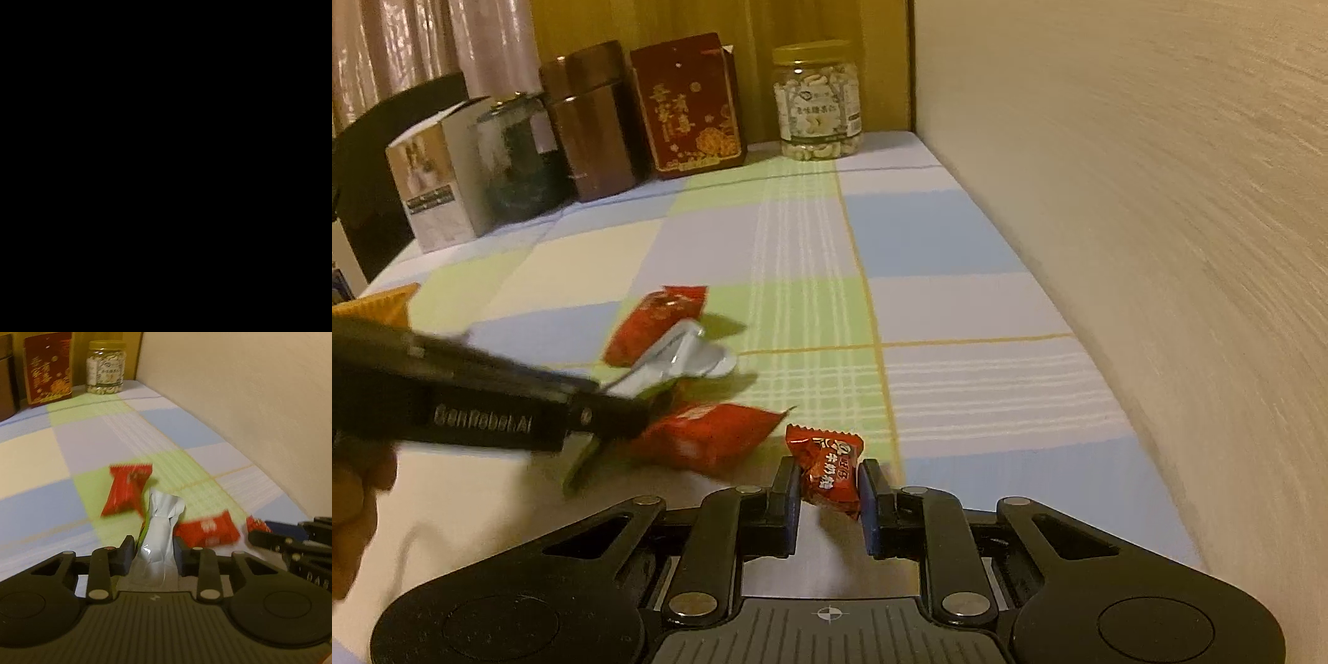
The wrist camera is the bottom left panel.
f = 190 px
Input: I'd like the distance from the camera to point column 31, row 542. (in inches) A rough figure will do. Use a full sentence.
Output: Along the camera's viewing axis, point column 31, row 542 is 6 inches out.
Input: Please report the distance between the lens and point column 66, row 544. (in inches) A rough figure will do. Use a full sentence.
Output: Point column 66, row 544 sits 6 inches from the camera.
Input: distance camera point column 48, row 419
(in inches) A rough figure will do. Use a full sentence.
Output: From the viewpoint of this photo, point column 48, row 419 is 12 inches away.
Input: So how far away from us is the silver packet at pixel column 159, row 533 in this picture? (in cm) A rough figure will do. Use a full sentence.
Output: The distance from the camera to the silver packet at pixel column 159, row 533 is 15 centimeters.
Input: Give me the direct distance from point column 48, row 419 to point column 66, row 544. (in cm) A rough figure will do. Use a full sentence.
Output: The vector from point column 48, row 419 to point column 66, row 544 has a length of 27 centimeters.
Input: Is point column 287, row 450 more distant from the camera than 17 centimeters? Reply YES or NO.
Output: YES
